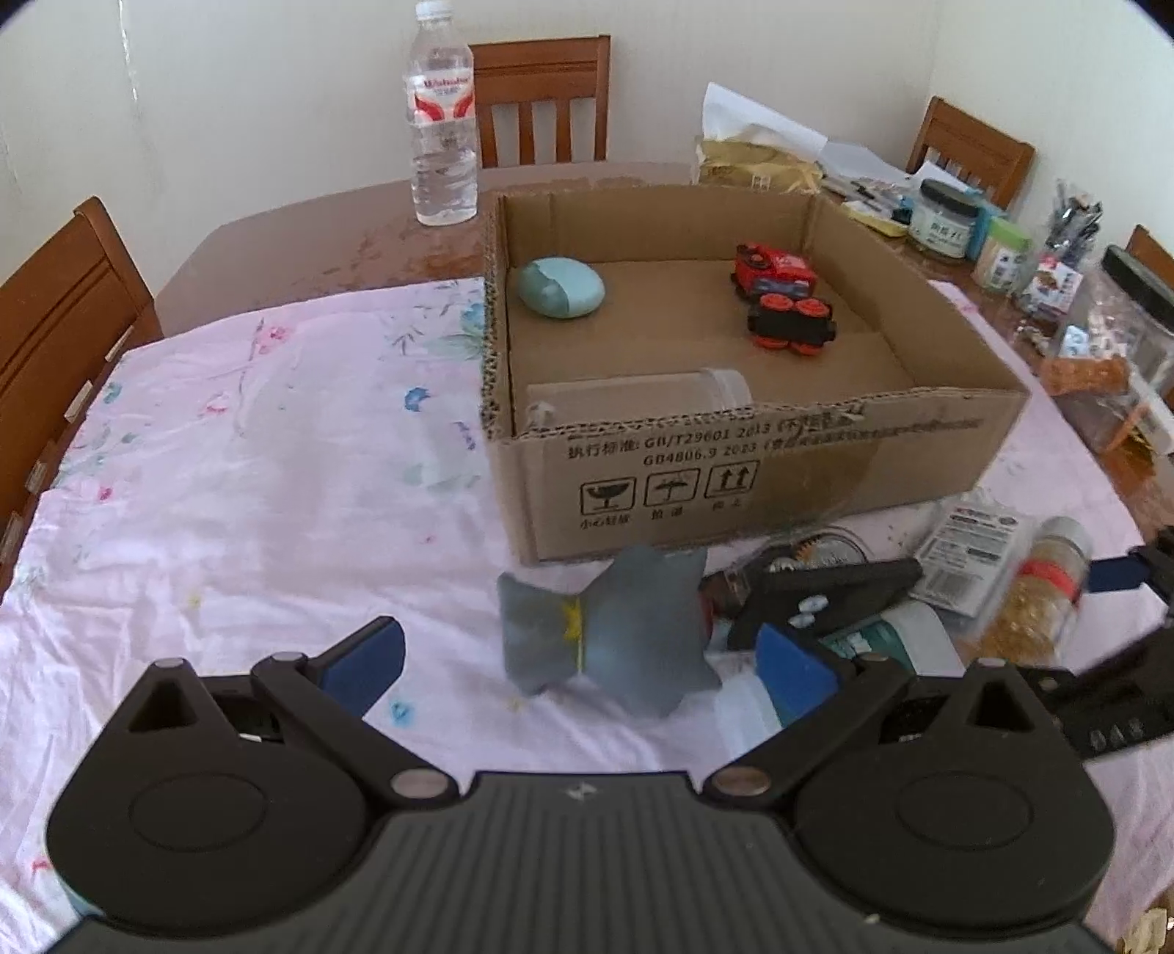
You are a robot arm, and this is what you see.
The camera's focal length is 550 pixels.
The z-distance from the camera to the soft-looking grey toy near x=633, y=630 is 172 mm.
When the cardboard box near x=902, y=412 and the pale blue oval case near x=556, y=286 are compared by distance to the camera, the closer is the cardboard box.
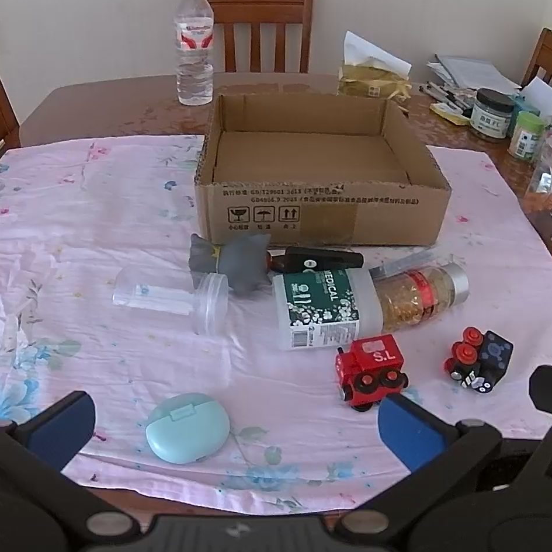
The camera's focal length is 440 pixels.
The z-distance from the camera to the teal oval case near x=188, y=426 is 290 mm.
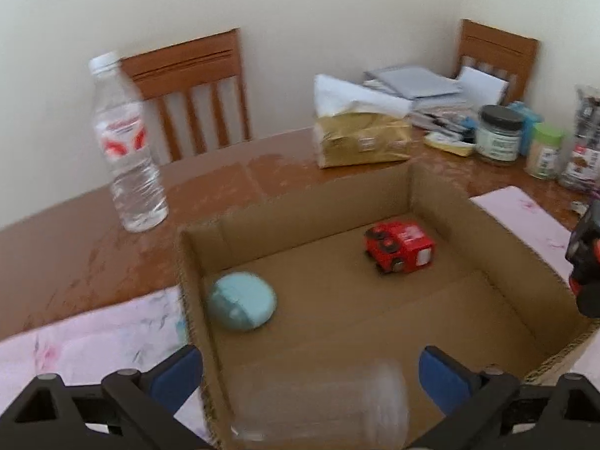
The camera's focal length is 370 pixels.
The z-distance from the camera to the red toy car near x=399, y=246 is 312 mm.
